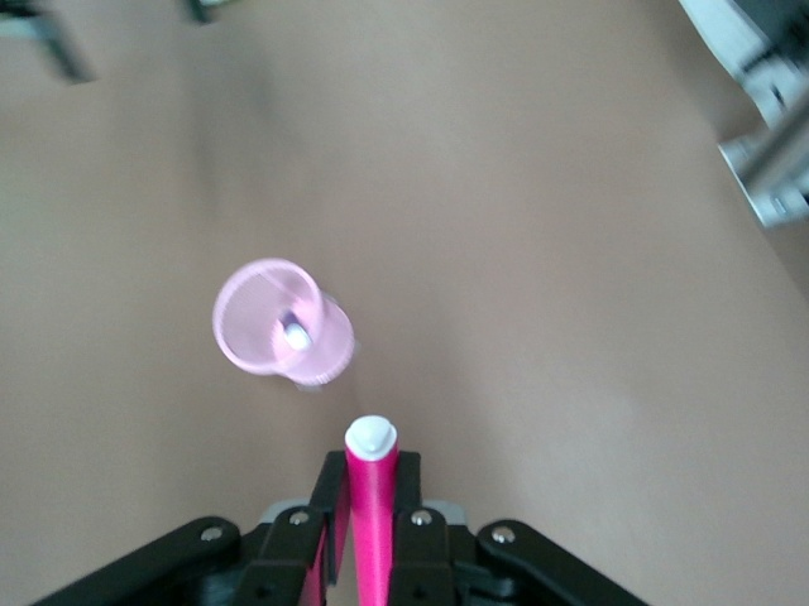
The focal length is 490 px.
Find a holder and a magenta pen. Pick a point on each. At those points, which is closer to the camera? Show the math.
Holder: pixel (259, 304), depth ≈ 40.4 cm
Magenta pen: pixel (371, 493), depth ≈ 14.5 cm
Compare the depths: 14.5 < 40.4
Closer to the camera: magenta pen
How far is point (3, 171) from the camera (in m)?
0.608
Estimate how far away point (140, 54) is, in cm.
62.1
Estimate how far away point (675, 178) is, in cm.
45.0
